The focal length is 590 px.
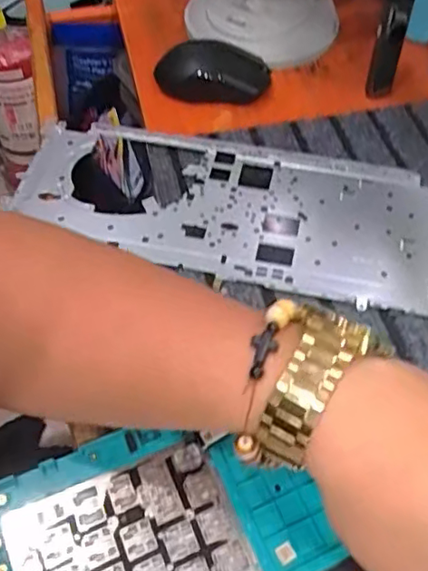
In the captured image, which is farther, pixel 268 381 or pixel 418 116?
pixel 418 116

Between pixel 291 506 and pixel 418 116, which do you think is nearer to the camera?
pixel 291 506

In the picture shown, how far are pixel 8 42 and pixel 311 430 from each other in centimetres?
137.2

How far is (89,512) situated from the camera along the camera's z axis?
0.314 metres

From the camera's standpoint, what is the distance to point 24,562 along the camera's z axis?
30.0 cm

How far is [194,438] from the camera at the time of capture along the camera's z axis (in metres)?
0.333

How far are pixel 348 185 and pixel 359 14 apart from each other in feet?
0.895

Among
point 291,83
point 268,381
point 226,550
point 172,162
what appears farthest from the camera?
point 291,83

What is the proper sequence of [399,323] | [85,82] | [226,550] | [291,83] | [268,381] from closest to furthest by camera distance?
[268,381], [226,550], [399,323], [291,83], [85,82]

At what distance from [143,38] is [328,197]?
32.9 cm

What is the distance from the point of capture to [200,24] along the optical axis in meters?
0.629

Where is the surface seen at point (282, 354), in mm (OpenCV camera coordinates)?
(28, 28, 240)

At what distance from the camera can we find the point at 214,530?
0.308 m

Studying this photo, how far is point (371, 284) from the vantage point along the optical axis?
40.1 centimetres

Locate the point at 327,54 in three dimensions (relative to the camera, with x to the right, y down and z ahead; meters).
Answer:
(0.112, -0.228, 0.569)

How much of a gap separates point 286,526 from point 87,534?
4.03 inches

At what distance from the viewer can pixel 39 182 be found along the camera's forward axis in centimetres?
47.3

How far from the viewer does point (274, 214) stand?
17.44 inches

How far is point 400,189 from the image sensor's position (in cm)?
44.9

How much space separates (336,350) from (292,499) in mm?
116

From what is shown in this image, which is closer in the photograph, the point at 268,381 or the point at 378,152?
the point at 268,381

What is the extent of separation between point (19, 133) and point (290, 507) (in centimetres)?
132.8

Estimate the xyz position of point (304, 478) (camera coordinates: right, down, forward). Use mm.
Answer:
(49, 104, 320)
